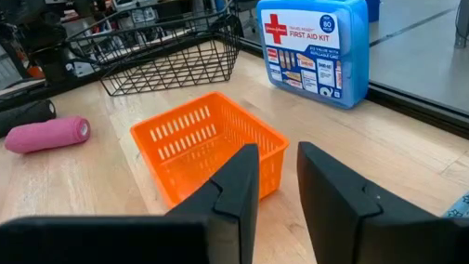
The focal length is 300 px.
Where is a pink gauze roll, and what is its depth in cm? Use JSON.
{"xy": [63, 132], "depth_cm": 42.3}
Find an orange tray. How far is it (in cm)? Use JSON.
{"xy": [188, 138], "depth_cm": 36.5}
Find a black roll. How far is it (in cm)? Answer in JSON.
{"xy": [36, 112], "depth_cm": 50.0}
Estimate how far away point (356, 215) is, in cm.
6.0
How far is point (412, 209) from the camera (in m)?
0.060
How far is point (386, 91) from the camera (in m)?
0.369
